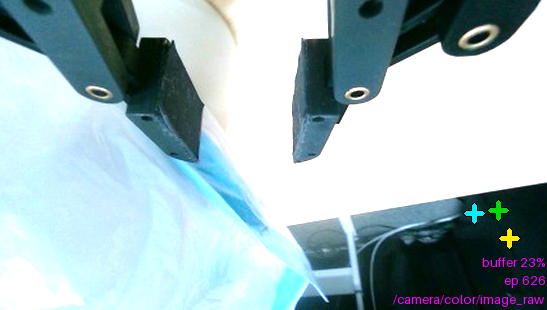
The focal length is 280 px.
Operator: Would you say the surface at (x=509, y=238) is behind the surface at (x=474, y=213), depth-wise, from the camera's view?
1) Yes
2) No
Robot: 2
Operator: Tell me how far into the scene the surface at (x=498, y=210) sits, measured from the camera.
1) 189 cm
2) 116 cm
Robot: 2
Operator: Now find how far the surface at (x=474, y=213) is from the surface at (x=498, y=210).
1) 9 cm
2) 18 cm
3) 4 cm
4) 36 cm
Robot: 2
